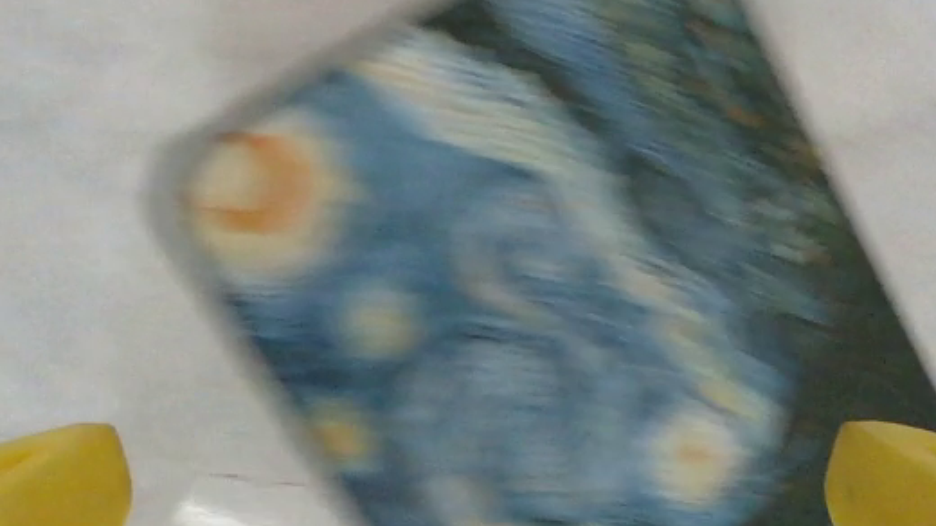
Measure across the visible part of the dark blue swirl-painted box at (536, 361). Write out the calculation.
Real size ≈ 12.4 cm
Edges: (328, 466), (842, 209)
Size in pixels = √((842 - 328)² + (466 - 209)²) = 575 px
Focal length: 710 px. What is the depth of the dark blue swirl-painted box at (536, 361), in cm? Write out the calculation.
Distance from the camera = focal length · real size / size in pixels = 710 · 12.4 / 575 = 15.3 cm
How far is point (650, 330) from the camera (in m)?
0.15
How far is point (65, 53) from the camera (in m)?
0.20
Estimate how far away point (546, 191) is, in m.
0.15
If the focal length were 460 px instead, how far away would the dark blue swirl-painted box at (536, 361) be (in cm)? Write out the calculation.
Distance from the camera = focal length · real size / size in pixels = 460 · 12.4 / 575 = 9.9 cm
